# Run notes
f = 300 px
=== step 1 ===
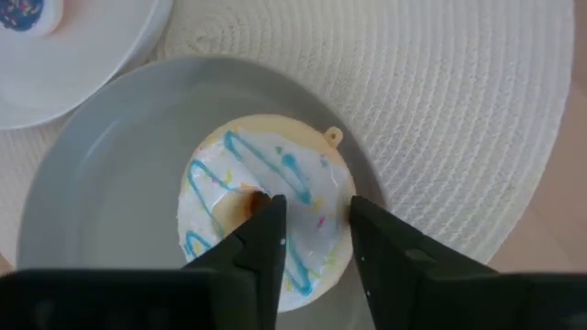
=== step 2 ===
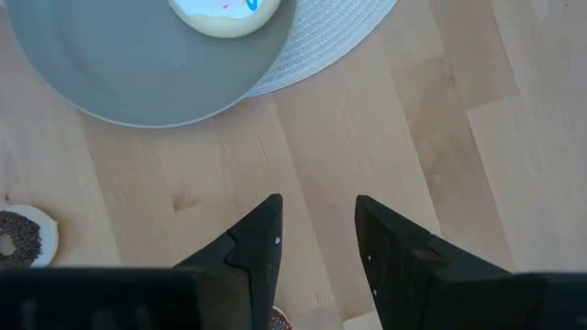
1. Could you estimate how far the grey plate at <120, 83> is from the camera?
approx. 207 mm
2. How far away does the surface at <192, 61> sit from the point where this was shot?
approx. 213 mm
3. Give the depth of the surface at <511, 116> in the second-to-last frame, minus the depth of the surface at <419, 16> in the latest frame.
-93 mm
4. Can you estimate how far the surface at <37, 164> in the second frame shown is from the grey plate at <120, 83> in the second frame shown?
approx. 83 mm
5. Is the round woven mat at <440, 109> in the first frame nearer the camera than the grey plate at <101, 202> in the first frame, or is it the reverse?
the round woven mat
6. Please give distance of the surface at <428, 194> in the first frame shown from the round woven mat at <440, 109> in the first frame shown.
approx. 43 mm
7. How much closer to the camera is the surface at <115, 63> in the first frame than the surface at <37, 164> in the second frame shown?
29 mm
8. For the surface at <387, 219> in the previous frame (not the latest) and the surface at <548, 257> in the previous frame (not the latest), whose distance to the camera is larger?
the surface at <548, 257> in the previous frame (not the latest)
